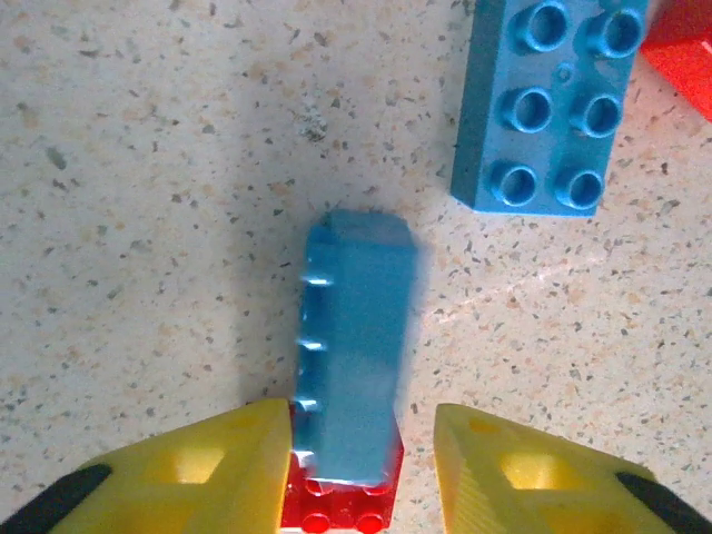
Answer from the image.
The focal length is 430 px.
(1) The small red studded plastic brick at pixel x=317, y=506 is on the left or the right of the end effector? Tell me briefly.
Solution: Hmm, left.
(2) From the fingertips, how far forward (along the gripper axis) is the small red studded plastic brick at pixel x=317, y=506? A rough figure will do. Tell me briefly.
Solution: Something like 14 mm.
(3) Homework: in the wrist camera image, how far above or below the gripper axis is the small red studded plastic brick at pixel x=317, y=506? A rough figure will do. Tell me briefly.
Solution: Target offset 49 mm down.
